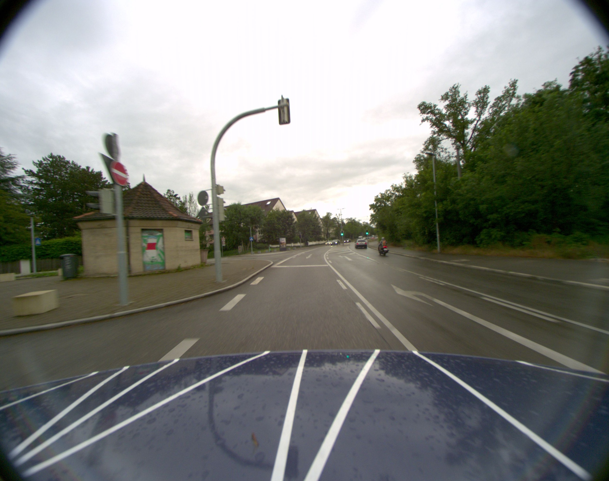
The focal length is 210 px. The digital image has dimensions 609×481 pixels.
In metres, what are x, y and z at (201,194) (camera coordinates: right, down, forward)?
(-3.97, -1.83, 8.12)

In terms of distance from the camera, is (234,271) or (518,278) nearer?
(518,278)

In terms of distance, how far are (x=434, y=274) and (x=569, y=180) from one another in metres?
8.73

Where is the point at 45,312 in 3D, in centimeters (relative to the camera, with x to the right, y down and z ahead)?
(-607, 161, 499)

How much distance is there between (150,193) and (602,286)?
1782cm

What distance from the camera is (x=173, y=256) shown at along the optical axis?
1045 centimetres

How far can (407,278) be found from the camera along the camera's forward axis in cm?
889

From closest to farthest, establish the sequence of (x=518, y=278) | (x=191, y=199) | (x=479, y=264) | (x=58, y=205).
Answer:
(x=518, y=278), (x=479, y=264), (x=58, y=205), (x=191, y=199)

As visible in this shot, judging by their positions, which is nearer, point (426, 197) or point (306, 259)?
point (306, 259)

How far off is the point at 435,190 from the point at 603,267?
9.78 m

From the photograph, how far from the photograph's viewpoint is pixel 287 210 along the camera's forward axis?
6269 centimetres

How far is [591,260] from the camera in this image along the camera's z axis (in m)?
8.97

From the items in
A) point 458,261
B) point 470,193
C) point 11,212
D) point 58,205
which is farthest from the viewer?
point 58,205

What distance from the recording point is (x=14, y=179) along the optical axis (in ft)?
87.9

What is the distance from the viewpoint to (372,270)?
1117 centimetres

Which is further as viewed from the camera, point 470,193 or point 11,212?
point 11,212

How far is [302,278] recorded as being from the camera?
30.9 feet

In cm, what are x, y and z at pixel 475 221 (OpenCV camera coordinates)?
(1137, -143, 1433)

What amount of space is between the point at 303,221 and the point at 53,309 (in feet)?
162

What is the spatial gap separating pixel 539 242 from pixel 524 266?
13.2ft

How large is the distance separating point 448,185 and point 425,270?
8.80 meters

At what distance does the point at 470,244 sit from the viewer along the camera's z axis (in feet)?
57.2

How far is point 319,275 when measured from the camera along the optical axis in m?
10.2
